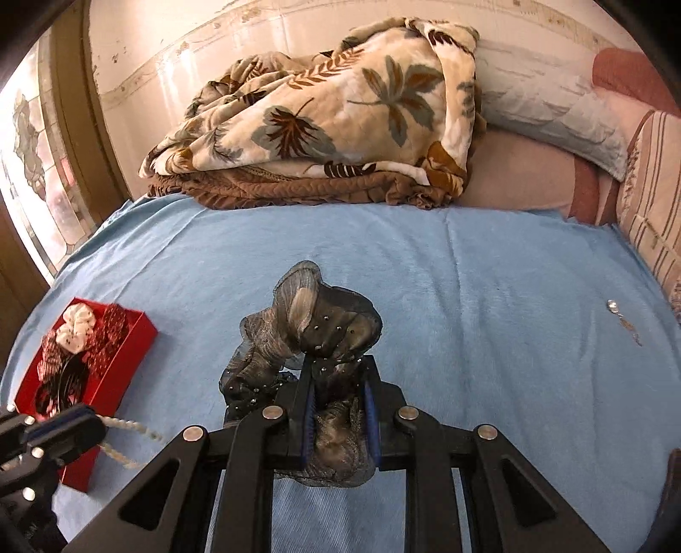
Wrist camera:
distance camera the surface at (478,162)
36.9 centimeters
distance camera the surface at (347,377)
10.7 centimeters
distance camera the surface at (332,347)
11.7 centimeters
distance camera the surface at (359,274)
30.3 centimeters
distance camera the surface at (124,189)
86.8 centimeters
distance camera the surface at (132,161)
83.8 centimeters
